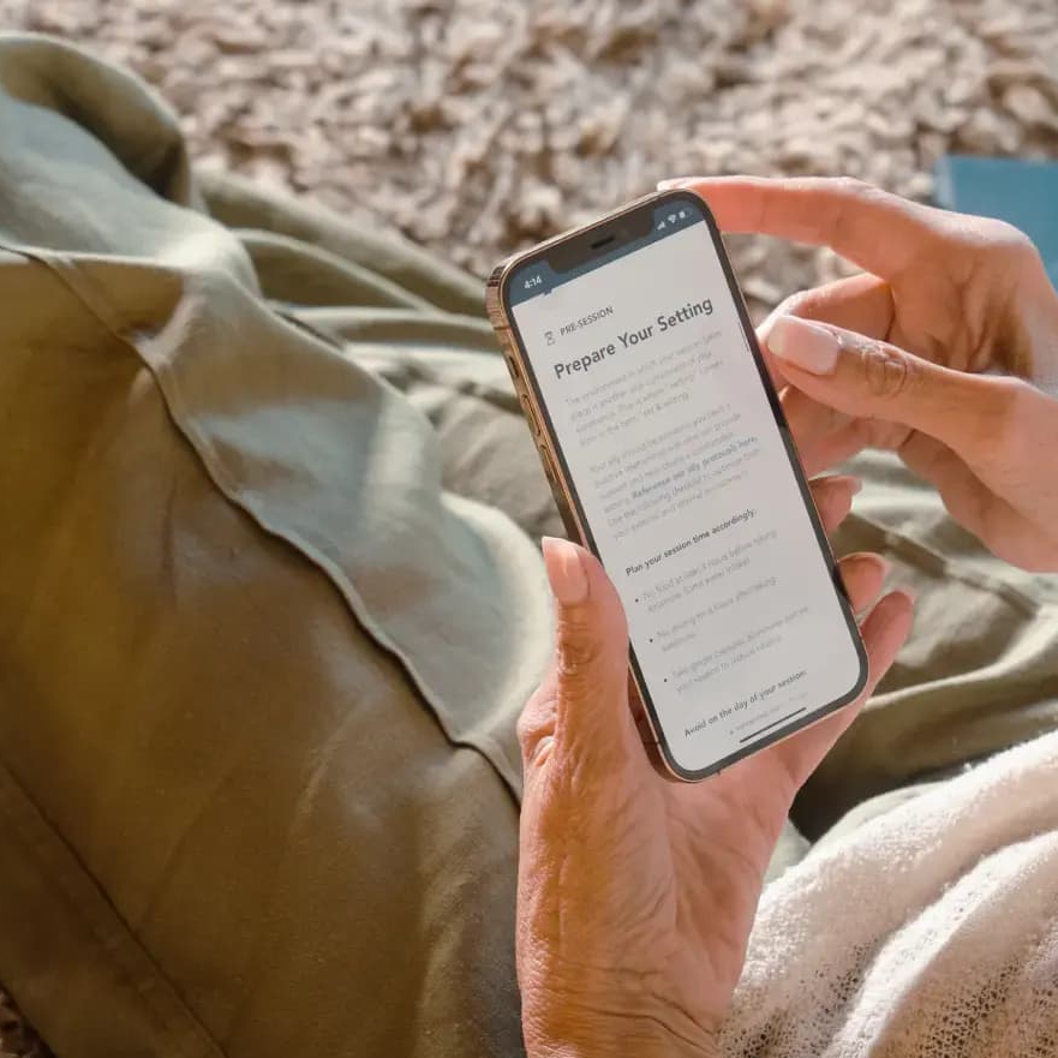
The distance between the lens and the smartphone at column 681, row 478 is 55.2 cm.
The segment joining pixel column 560, row 837 and the smartphone at column 681, row 478 has a length of 10.3 cm.
The estimated depth of pixel column 155, row 890 from the camera is 53.7 cm.
Measured from the camera, pixel column 37, row 179 is 58.0 cm away.
Measured in 3D, the distance from pixel column 37, row 179 to pixel column 155, row 890 is 20.4 cm.
From the viewpoint of this photo, pixel column 288, row 238 is 73.6 cm away.
The distance from the camera to pixel column 560, row 837 is 51.6 cm.
